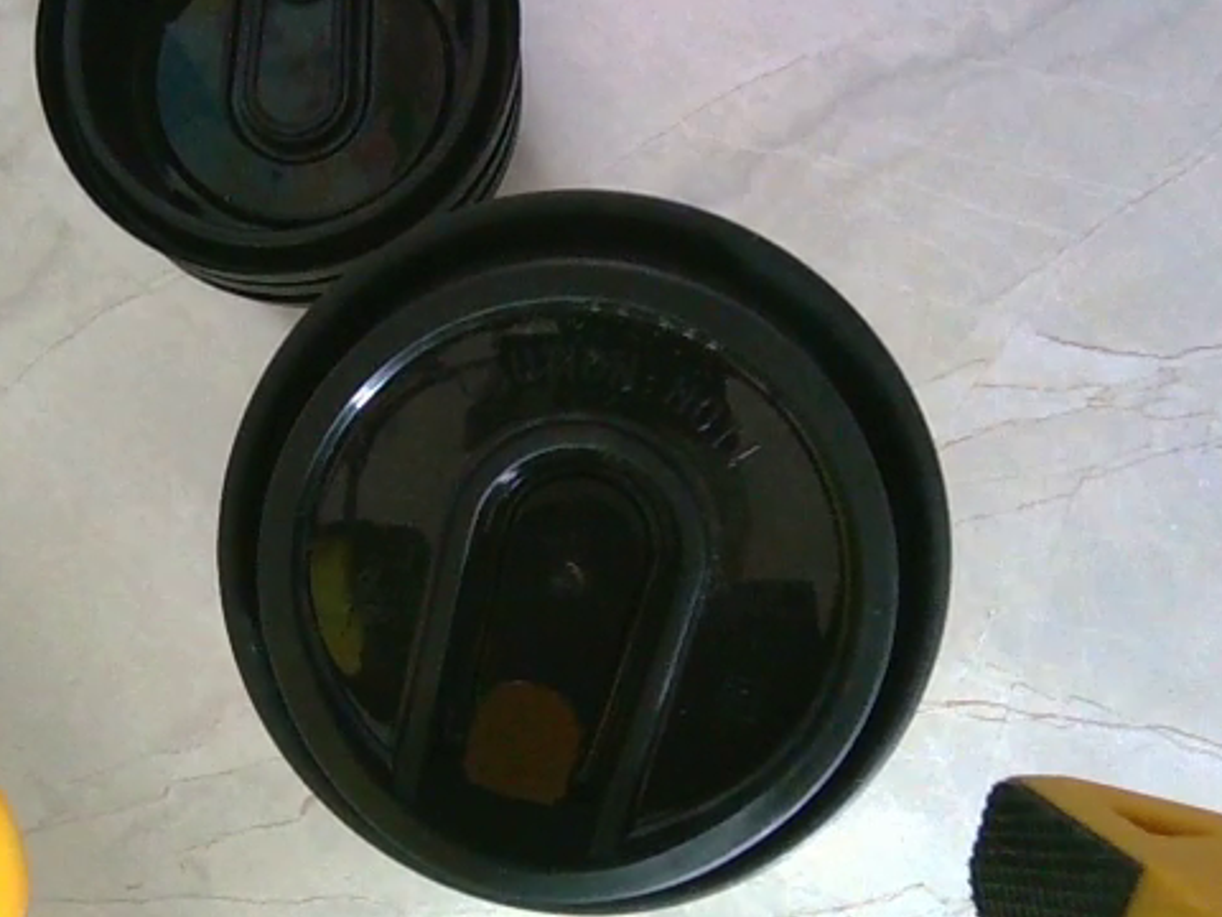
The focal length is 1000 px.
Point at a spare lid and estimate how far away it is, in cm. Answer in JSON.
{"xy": [281, 52], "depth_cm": 19.8}
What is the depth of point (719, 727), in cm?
11.1
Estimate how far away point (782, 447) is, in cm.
10.9
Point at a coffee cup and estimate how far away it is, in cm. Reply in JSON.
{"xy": [576, 551], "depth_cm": 11.4}
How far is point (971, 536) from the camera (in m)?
0.22
